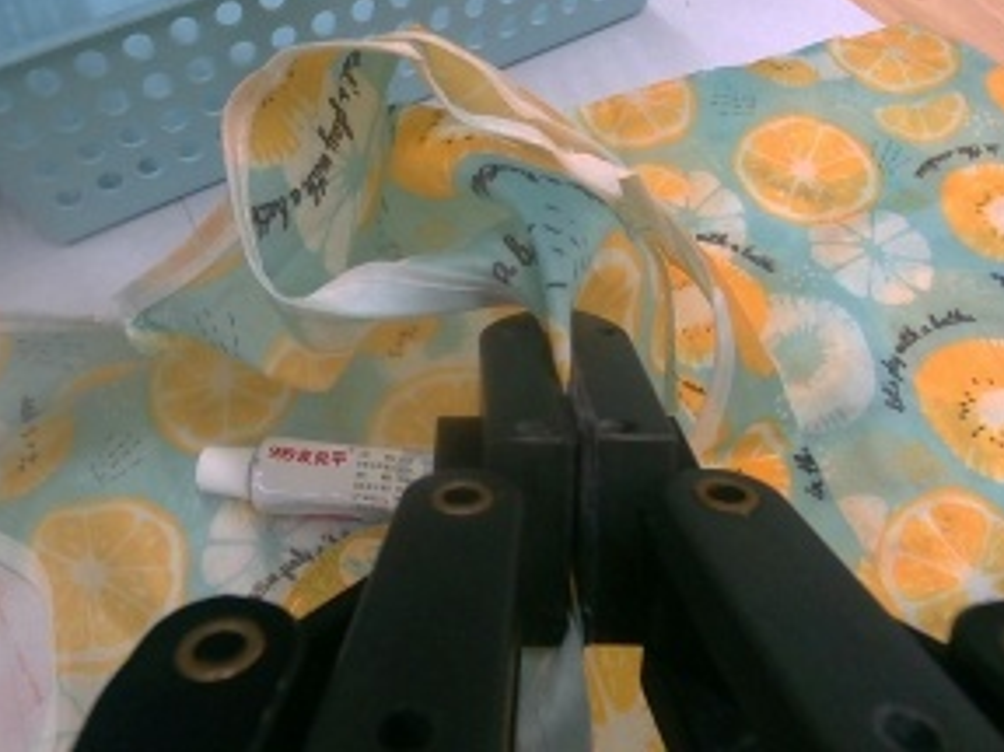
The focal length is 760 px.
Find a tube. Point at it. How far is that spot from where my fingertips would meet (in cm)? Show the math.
Where the fingertips would meet: pixel (538, 375), depth: about 11.2 cm
Tube: pixel (306, 477), depth: about 20.6 cm
Forward = object depth - fingertip depth = 20.6 - 11.2 = 9.4 cm
Right of the fingertips: about -5.6 cm
Down from the fingertips: about 3.3 cm
Total distance = sqrt(forward^2 + right^2 + down^2) = sqrt(9.4^2 + (-5.6)^2 + 3.3^2) = 11.4 cm
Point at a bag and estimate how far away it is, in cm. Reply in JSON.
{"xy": [858, 243], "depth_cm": 26.1}
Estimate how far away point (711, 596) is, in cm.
6.0
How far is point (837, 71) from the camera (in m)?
0.300
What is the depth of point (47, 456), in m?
0.231
